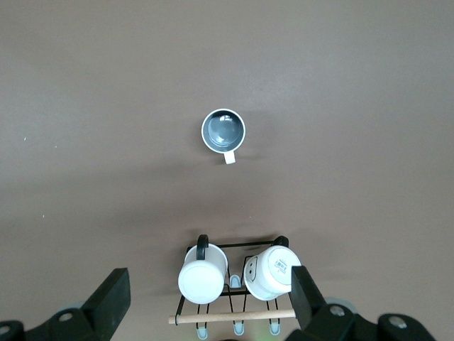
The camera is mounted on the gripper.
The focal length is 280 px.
[INFO] fingertip aim correction toward the cup at x=223, y=127 (cm; count right and up as positive): 0.3, 10.3
[INFO] remaining end effector advance to the cup at x=223, y=127 (cm): 42.1
